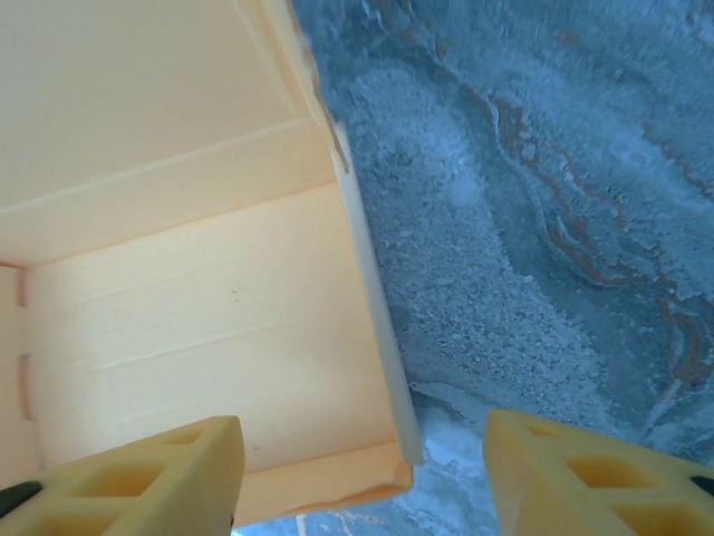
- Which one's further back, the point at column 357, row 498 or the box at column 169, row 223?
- the box at column 169, row 223
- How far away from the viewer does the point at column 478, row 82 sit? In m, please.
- 0.171 metres
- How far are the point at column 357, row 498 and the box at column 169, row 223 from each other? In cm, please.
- 12.2 centimetres
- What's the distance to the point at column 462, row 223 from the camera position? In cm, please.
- 16.3 centimetres
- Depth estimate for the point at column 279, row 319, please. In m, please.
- 0.165 metres
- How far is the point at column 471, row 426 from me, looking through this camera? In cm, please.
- 15.2 centimetres
